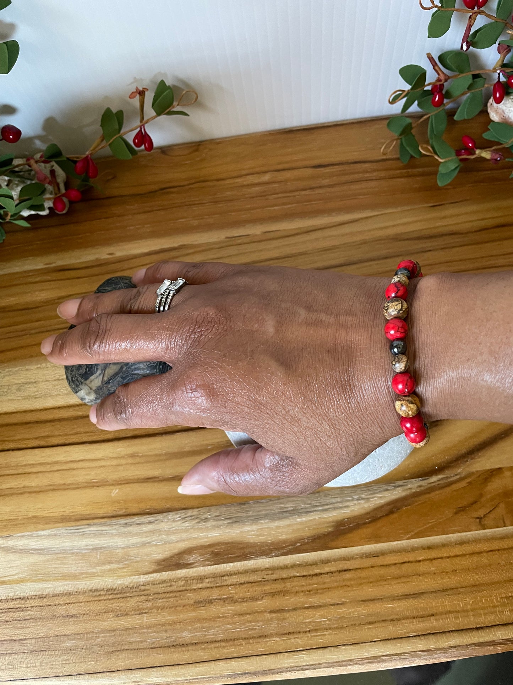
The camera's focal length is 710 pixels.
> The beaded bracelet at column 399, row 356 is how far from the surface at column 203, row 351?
~7.8 cm
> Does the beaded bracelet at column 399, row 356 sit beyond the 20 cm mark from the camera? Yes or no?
yes
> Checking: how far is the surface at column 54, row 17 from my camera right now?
~31.0 cm
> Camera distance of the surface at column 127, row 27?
~31.8 cm
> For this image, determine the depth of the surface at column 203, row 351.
~28.4 cm
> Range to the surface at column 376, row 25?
~32.6 cm
